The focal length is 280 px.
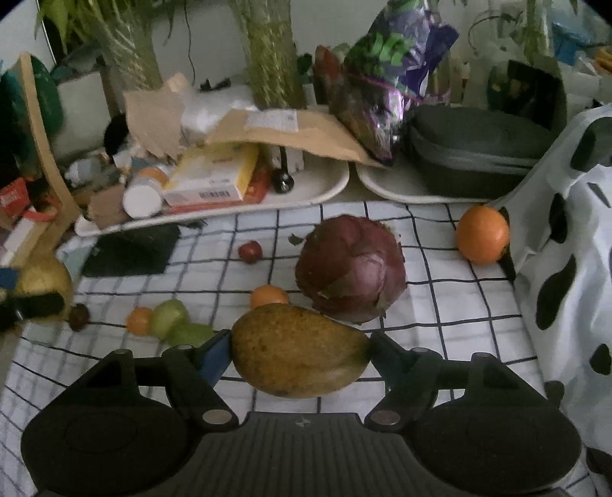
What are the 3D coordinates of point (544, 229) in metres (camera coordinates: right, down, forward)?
(0.210, -0.033, 0.182)

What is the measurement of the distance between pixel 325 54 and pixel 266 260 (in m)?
0.571

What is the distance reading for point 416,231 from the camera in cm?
26.2

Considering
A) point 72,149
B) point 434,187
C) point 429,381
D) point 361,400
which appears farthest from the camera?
point 72,149

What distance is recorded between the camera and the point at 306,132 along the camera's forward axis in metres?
0.283

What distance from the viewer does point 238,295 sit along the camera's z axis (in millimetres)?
247

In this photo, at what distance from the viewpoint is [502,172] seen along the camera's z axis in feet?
0.708

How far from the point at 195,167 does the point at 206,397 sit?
336mm

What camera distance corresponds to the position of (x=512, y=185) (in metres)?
0.223

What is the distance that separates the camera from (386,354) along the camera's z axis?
4.37 inches

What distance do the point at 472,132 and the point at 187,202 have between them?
0.337 m

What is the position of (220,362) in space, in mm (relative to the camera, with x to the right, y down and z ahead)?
(-34, 41, 114)

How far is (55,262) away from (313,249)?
0.195m

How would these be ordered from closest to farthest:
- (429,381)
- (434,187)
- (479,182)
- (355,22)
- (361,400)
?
(429,381) → (361,400) → (479,182) → (434,187) → (355,22)

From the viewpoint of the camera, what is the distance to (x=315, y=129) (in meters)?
0.293

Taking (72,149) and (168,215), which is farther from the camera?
(72,149)

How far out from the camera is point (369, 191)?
305 mm

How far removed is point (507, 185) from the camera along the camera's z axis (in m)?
0.225

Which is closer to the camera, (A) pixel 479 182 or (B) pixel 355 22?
(A) pixel 479 182

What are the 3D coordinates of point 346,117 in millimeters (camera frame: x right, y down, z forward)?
(54, -181, 313)

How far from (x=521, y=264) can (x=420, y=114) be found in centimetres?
19.3

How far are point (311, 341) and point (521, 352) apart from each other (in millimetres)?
177

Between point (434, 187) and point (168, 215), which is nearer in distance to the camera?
point (434, 187)
